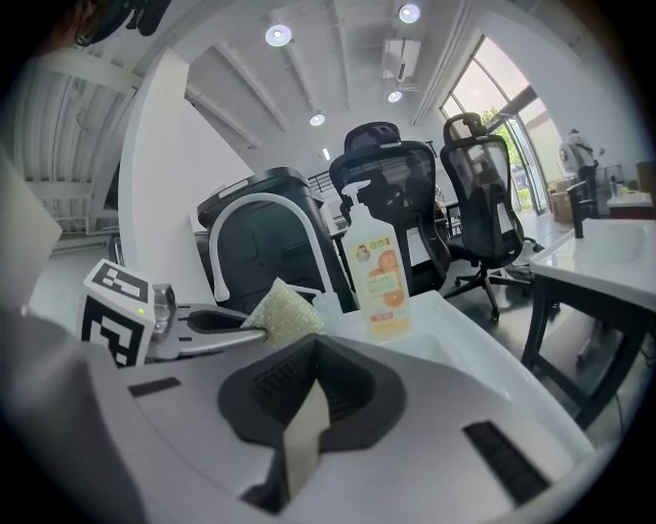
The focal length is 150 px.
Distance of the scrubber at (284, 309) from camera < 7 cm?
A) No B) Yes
A

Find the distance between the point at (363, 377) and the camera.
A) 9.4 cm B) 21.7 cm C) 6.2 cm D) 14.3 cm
C

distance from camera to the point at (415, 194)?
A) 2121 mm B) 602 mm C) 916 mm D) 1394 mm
B

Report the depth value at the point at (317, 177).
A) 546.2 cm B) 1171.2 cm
A

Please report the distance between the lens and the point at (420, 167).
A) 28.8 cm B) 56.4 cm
B

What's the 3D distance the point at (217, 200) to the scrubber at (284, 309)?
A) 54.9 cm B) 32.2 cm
A

